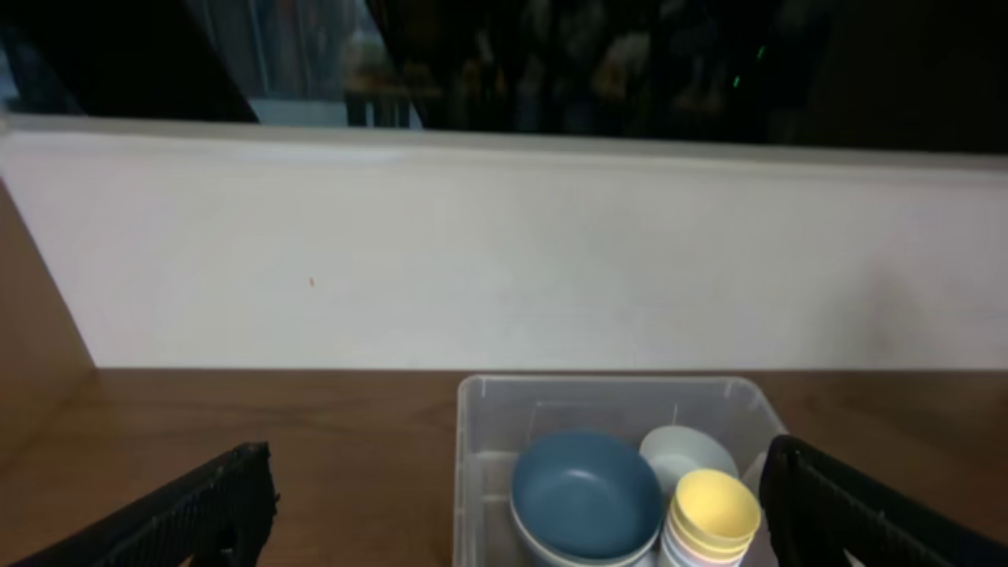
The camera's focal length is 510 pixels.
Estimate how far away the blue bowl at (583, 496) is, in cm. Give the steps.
Actual size: about 16.6 cm
Edge pixels: (511, 497), (662, 497)
Size in the image = 662 - 511 = 151 px
Distance from the camera = focal length * actual size / size in the image = 510 * 16.6 / 151 = 56.1 cm
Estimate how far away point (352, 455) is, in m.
0.698
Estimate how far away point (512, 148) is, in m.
0.660
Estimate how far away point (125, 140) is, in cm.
61.5
